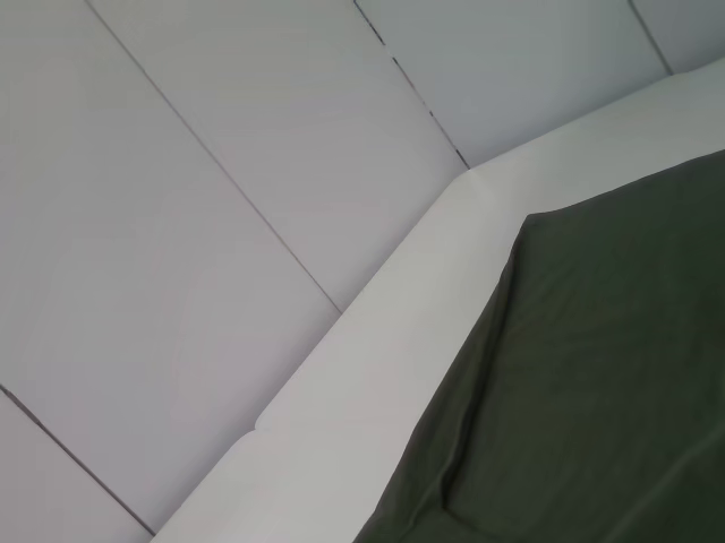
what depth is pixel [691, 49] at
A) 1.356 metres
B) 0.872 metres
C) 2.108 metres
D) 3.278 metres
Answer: B) 0.872 metres
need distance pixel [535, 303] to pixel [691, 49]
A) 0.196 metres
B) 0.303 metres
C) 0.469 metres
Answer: C) 0.469 metres
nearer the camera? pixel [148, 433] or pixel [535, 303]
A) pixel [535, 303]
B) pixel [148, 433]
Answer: A) pixel [535, 303]
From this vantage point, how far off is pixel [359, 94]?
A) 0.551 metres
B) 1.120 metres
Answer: B) 1.120 metres
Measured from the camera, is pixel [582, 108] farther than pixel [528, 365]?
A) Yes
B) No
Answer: A) Yes
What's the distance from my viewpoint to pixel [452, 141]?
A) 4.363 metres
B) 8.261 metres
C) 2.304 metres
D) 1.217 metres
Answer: D) 1.217 metres
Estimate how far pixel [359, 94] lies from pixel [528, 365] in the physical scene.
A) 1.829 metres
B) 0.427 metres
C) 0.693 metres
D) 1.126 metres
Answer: C) 0.693 metres
